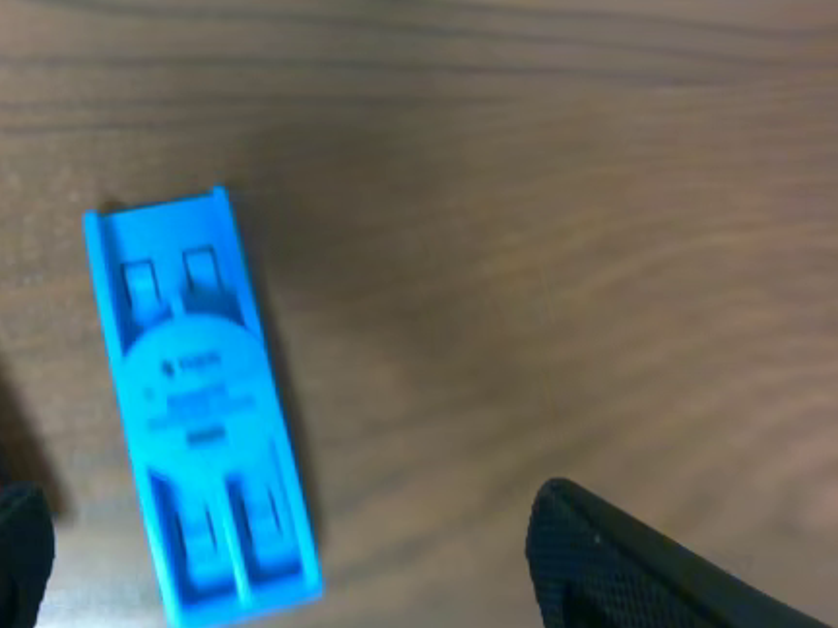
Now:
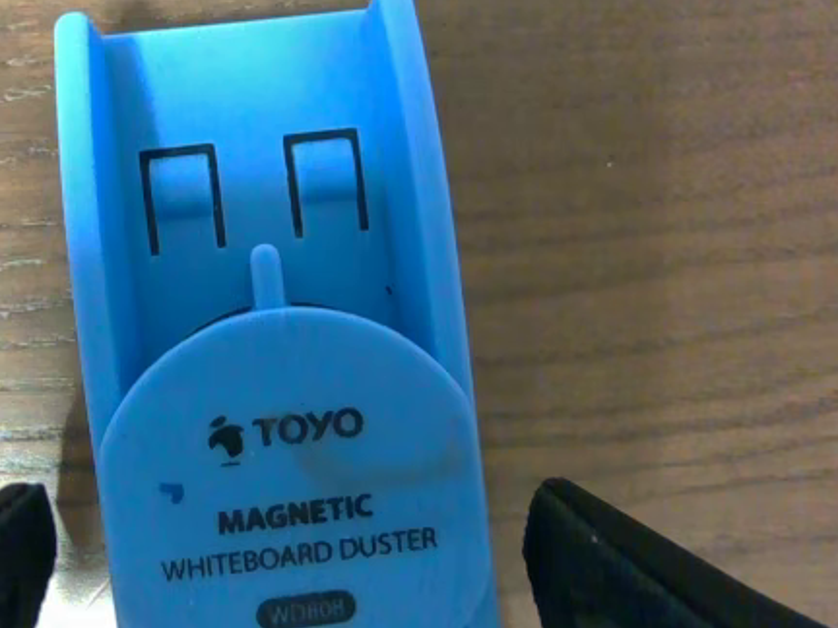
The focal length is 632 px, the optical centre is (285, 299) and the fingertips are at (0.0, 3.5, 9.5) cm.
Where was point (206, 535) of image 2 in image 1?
[163, 408]
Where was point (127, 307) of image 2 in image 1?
[122, 328]
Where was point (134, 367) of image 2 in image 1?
[127, 345]
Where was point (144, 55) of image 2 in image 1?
[119, 224]
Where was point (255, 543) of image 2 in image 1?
[183, 409]
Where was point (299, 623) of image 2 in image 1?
[203, 440]
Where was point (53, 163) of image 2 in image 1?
[82, 274]
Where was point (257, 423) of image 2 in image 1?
[178, 360]
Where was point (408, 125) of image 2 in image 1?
[229, 243]
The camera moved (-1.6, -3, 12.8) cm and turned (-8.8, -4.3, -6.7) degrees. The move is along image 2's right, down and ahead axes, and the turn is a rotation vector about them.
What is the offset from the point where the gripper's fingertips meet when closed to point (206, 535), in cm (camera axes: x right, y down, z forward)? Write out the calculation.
Match in image 1: (163, 408)
Lens distortion: small
Without the rotation = (163, 408) rotated by (8.8, 4.3, 6.7) degrees = (207, 298)
Disparity in y = 298 - 535 = -237 px
Pixels from centre = 298 - 299 = -1 px
Depth = (focal length · move down - pixels from centre · move ahead) / disparity = (632 · (-3) - (-1) · 12.8) / (-237) = (-1896 - (-12.8)) / (-237) = -1883.2 / (-237) = 7.9 cm
Right of the camera = (x - centre x) · depth / focal length = (206 - 285) · 7.9 / 632 = -1.0 cm
Down from the camera = (y - centre y) · depth / focal length = (535 - 299) · 7.9 / 632 = 3.0 cm
From the fingertips = (right, down, depth) - fingertips = (-1.0, 3.0, 7.9) - (0.0, 3.5, 9.5) = (-1.0, -0.5, -1.6) cm
Between the fingers? maybe
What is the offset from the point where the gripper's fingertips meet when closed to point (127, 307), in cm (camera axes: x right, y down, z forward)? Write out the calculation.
Match in image 1: (122, 328)
Lens distortion: small
Without the rotation = (122, 328) rotated by (8.8, 4.3, 6.7) degrees = (174, 215)
Disparity in y = 215 - 307 = -92 px
Pixels from centre = 215 - 299 = -84 px
Depth = (focal length · move down - pixels from centre · move ahead) / disparity = (632 · (-3) - (-84) · 12.8) / (-92) = (-1896 - (-1075.2)) / (-92) = -820.8 / (-92) = 8.9 cm
Right of the camera = (x - centre x) · depth / focal length = (127 - 285) · 8.9 / 632 = -2.2 cm
Down from the camera = (y - centre y) · depth / focal length = (307 - 299) · 8.9 / 632 = 0.1 cm
From the fingertips = (right, down, depth) - fingertips = (-2.2, 0.1, 8.9) - (0.0, 3.5, 9.5) = (-2.2, -3.4, -0.6) cm
Between the fingers? no
